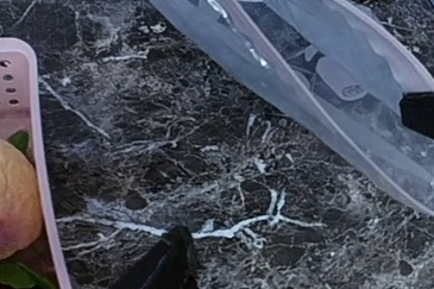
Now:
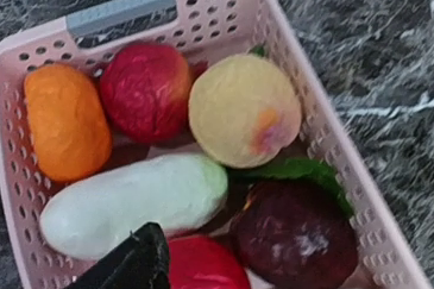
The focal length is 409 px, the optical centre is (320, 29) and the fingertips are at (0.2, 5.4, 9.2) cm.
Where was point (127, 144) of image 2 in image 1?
out of view
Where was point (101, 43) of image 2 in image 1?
out of view
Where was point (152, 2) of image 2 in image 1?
out of view
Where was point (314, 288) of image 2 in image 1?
out of view
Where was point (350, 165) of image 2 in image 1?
out of view
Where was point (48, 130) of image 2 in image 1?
out of view
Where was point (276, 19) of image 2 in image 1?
[32, 110]
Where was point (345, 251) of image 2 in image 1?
out of view
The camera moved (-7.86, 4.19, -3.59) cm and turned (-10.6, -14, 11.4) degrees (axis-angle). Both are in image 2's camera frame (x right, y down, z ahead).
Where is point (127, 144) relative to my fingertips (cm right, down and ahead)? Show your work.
Same point in image 1: out of view, so can't triangulate
Estimated depth ≈ 27.9 cm
Right of the camera ≈ -14.6 cm
Down from the camera ≈ 8.7 cm
Offset = (right, down, depth) − fingertips = (-14.6, 8.7, 27.9) − (0.2, 5.4, 9.2) = (-14.8, 3.3, 18.7) cm
Between the fingers? no
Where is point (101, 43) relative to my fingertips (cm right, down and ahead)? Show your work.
Same point in image 1: out of view, so can't triangulate
Estimated depth ≈ 26.4 cm
Right of the camera ≈ -15.7 cm
Down from the camera ≈ 1.0 cm
Offset = (right, down, depth) − fingertips = (-15.7, 1.0, 26.4) − (0.2, 5.4, 9.2) = (-15.9, -4.4, 17.2) cm
Between the fingers? no
